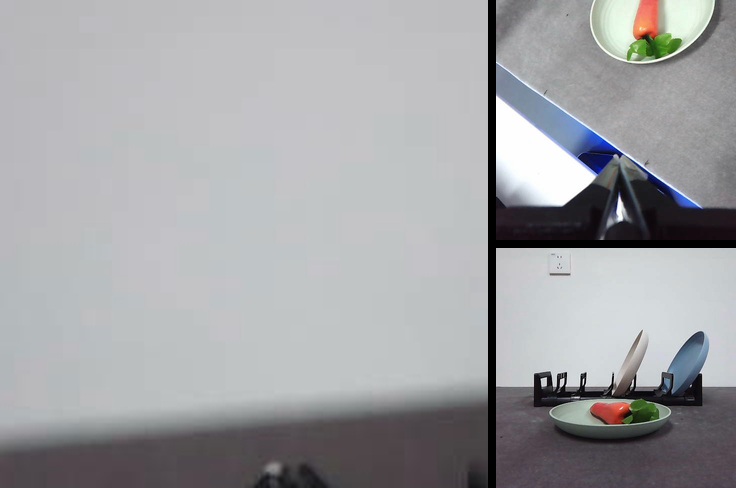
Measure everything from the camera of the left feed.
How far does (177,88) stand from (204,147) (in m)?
0.052

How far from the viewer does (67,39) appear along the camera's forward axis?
76.1 centimetres

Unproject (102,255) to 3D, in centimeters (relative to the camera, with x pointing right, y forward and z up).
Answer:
(-12.1, 80.3, -1.0)

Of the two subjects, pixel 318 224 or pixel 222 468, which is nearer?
pixel 222 468

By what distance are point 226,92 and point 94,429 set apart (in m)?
0.325

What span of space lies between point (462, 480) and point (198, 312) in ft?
0.897

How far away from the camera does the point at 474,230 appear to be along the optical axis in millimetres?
804

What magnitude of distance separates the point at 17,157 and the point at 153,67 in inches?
5.33

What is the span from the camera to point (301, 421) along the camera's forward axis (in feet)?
2.697

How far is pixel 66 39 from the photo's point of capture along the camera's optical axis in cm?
76.1

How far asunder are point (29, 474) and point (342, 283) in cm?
31.4

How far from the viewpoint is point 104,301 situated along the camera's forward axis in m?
0.813

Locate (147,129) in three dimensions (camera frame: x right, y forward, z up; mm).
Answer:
(-80, 778, 95)

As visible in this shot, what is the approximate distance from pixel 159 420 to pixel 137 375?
0.153ft

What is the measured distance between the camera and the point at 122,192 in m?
0.791

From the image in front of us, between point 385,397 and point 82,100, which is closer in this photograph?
point 82,100

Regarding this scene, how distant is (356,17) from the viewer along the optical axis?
29.90 inches

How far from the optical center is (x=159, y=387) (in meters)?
0.833

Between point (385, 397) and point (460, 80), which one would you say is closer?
point (460, 80)

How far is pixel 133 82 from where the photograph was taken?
769 millimetres

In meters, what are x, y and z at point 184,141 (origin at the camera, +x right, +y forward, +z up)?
(-0.050, 0.781, 0.085)
